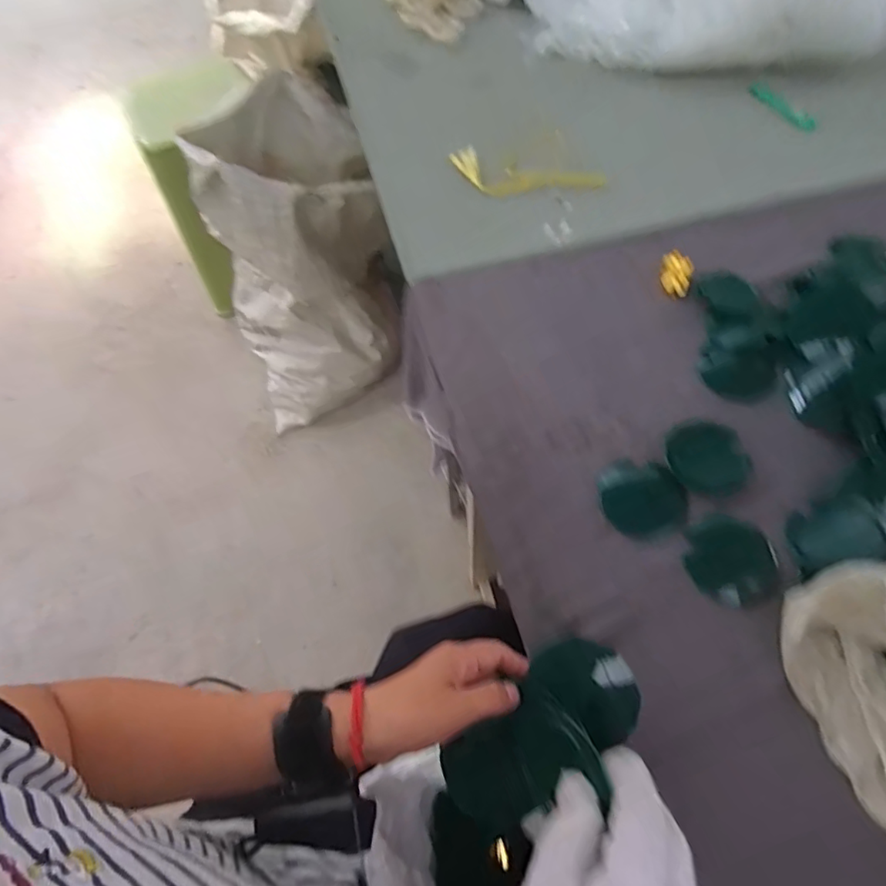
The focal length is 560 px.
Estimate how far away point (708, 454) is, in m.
0.491
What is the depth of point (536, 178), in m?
0.679
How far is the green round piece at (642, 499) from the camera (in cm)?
49.2
